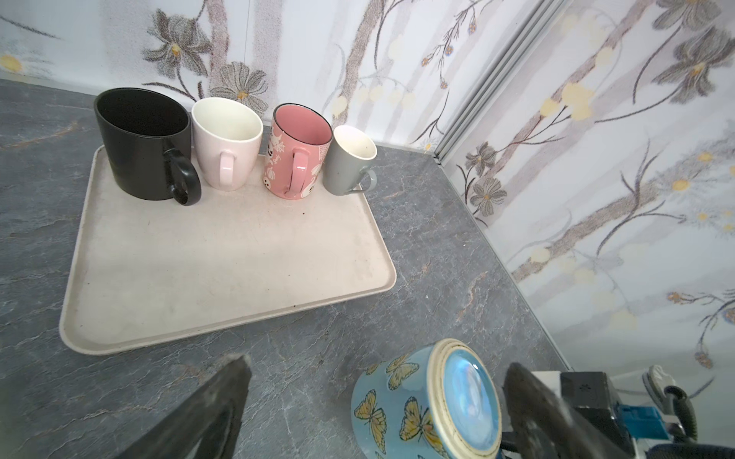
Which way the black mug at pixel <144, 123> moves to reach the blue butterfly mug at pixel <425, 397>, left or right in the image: right.
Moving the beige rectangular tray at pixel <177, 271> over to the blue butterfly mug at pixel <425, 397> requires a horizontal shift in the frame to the right.
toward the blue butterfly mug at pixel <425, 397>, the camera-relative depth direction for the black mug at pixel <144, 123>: closer
